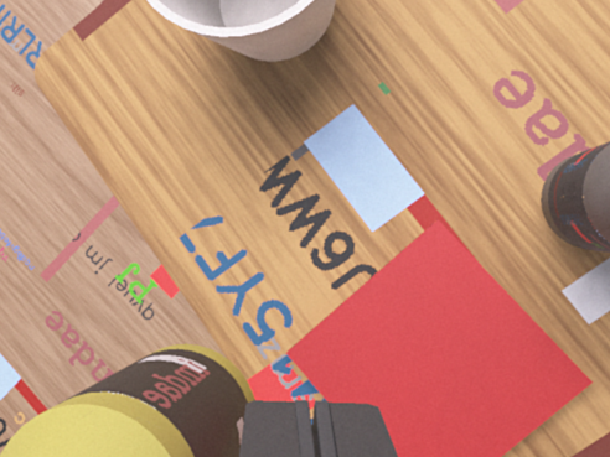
| TCP lateral offset to the tile | Right 80 mm. |
| fingertip proximity point (81,394) or point (246,108) | Point (81,394). |
| finger-to-point (503,271) gap | 257 mm. |
| fingertip advance needed to reach the tile | 183 mm. |
